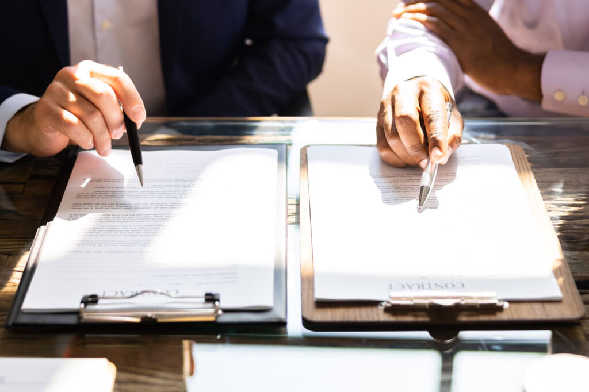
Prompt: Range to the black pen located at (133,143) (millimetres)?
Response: The depth is 828 mm.

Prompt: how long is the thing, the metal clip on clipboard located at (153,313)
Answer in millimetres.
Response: Approximately 116 mm.

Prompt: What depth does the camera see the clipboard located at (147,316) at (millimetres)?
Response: Roughly 684 mm.

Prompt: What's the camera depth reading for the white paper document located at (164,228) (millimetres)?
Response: 765 mm, roughly.

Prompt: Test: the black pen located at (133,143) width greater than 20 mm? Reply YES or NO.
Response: NO

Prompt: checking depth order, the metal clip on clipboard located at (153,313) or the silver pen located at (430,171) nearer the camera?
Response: That's the metal clip on clipboard.

